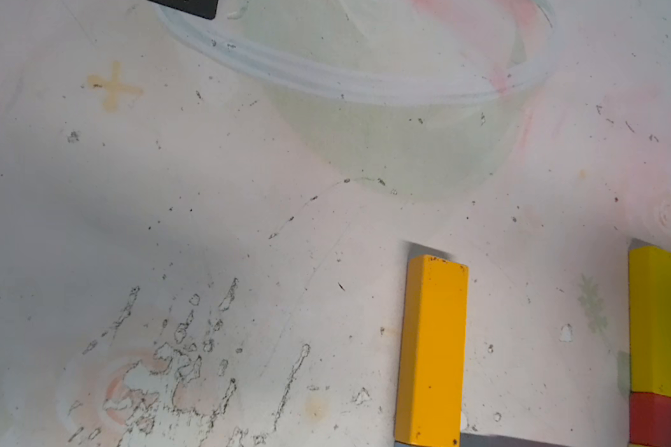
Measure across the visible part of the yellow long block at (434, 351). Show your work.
Physical span ≈ 3.2 cm
Endpoints: (401, 349), (464, 354)
Span in pixels = √((464 - 401)² + (354 - 349)²) = 63 px
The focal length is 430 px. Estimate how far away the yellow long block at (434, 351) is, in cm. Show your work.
Depth = focal length × physical span / span in pixels = 430 × 3.2 / 63 = 21.8 cm
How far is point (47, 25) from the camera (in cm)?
19.2
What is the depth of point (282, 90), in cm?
22.5
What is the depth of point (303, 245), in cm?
21.6
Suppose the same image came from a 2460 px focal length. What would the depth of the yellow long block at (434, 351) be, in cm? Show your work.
Depth = focal length × physical span / span in pixels = 2460 × 3.2 / 63 = 125.0 cm
